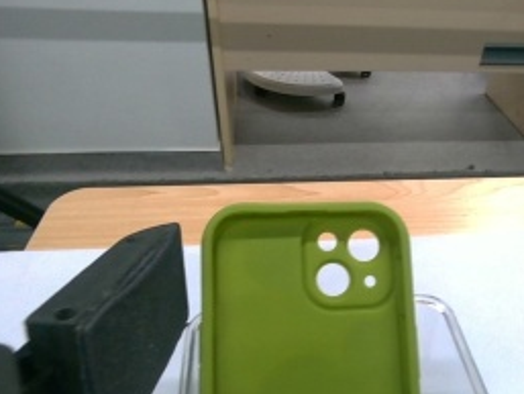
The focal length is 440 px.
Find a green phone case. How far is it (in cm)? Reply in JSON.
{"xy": [306, 350], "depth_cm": 16.2}
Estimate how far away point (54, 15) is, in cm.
110.4
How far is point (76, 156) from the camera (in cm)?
136.4
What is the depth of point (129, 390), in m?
0.073
